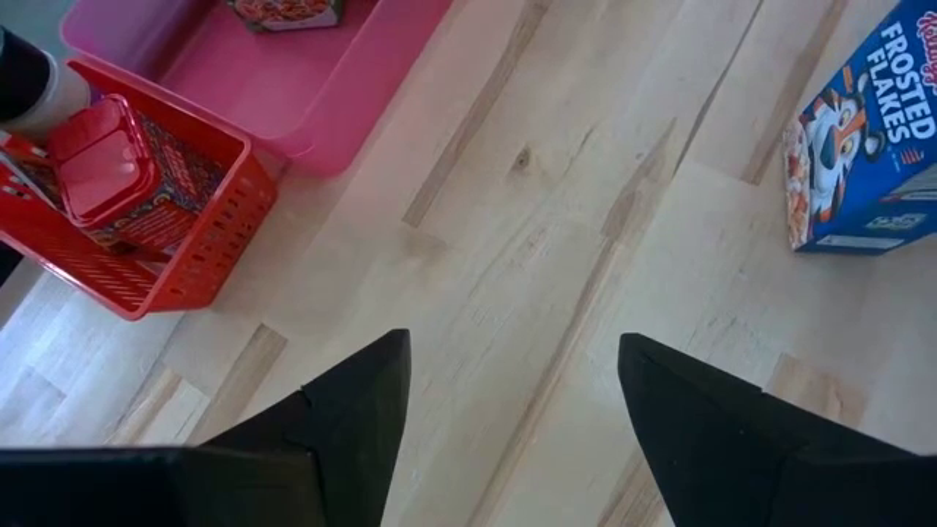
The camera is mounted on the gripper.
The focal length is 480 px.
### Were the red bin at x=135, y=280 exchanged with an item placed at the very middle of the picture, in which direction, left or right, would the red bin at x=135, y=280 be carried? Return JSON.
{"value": "right"}

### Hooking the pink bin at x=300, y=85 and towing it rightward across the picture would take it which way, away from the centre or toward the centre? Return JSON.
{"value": "toward the centre"}

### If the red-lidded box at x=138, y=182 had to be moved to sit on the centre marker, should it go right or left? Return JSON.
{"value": "right"}

